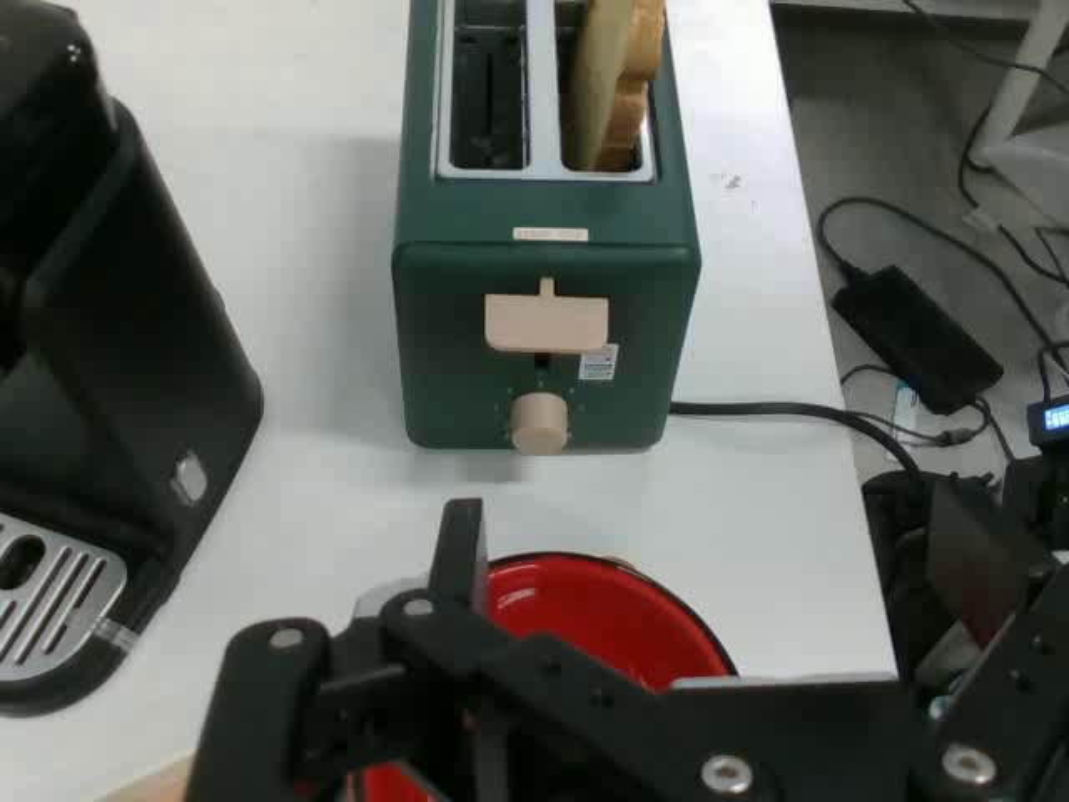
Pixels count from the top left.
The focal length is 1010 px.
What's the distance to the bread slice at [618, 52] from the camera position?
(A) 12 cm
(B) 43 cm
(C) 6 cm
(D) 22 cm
B
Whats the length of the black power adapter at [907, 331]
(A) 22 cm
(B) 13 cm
A
